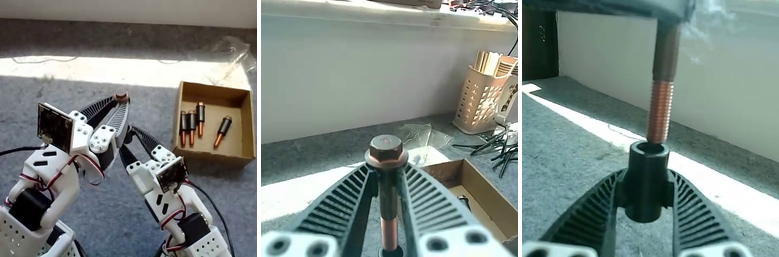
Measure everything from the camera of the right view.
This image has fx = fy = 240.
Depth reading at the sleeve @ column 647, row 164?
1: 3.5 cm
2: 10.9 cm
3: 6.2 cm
2
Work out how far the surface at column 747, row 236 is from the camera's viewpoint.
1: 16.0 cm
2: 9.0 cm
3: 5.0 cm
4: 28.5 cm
4
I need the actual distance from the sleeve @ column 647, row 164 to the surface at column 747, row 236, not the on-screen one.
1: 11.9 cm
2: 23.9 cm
2
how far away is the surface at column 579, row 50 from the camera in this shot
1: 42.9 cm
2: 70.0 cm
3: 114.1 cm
2
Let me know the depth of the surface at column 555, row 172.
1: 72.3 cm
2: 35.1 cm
2
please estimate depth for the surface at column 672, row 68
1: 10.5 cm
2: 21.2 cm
1
